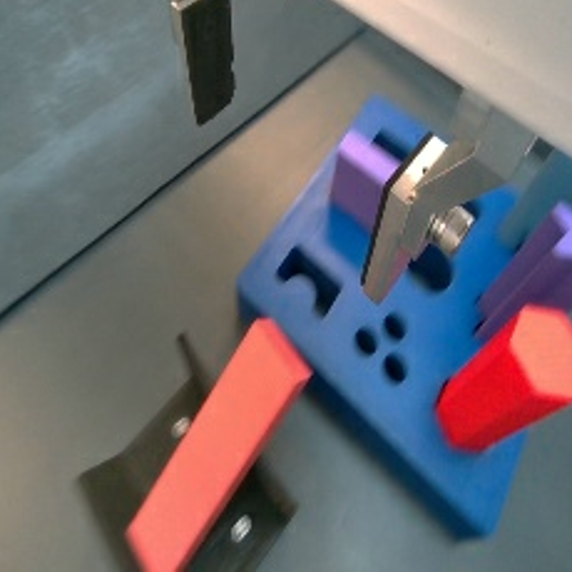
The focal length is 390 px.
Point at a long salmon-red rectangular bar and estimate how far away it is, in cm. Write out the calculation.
Pixel: (267, 374)
Endpoints: (189, 433), (246, 469)
Size in the image = √((246 - 189)² + (469 - 433)²) = 67 px
True size ≈ 4.3 cm
Distance = focal length · true size / size in the image = 390 · 4.3 / 67 = 25.0 cm
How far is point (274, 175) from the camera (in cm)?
43.9
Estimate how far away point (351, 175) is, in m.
0.33
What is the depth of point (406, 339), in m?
0.31
